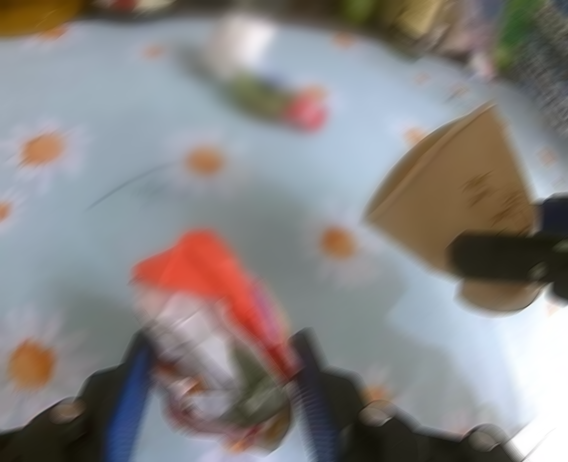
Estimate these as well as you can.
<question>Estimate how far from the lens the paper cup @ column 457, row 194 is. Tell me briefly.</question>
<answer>Roughly 5.6 in.</answer>
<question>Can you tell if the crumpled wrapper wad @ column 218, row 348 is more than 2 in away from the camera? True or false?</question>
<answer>true</answer>
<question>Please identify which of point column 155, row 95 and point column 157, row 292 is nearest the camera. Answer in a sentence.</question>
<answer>Point column 157, row 292 is nearer the lens.</answer>
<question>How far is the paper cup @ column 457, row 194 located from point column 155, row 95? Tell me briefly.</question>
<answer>roughly 8.3 in</answer>
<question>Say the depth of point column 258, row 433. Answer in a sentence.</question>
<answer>The camera is 3.6 in from point column 258, row 433.</answer>
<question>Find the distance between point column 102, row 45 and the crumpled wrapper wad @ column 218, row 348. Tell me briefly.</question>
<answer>Best guess: 11.4 in.</answer>
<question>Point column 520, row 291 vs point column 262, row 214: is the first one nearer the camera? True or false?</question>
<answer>true</answer>
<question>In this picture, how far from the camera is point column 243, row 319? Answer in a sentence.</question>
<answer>I'd estimate 3.9 in.</answer>
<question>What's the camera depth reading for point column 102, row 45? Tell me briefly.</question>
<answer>Looks like 10.5 in.</answer>
